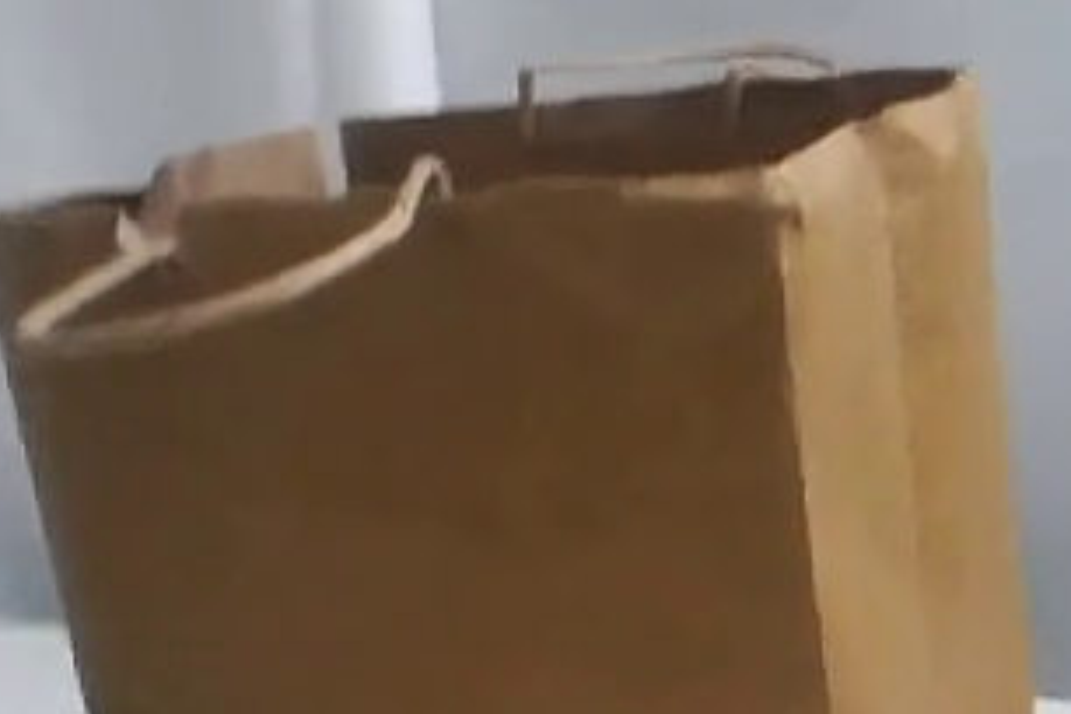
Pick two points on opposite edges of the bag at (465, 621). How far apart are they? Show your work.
True span ≈ 24.1 cm
Edges: (82, 674), (1018, 546)
Span in the image = √((1018 − 82)² + (674 − 546)²) = 945 px
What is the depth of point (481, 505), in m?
0.358
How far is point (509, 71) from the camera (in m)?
0.871
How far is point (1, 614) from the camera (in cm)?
110.3
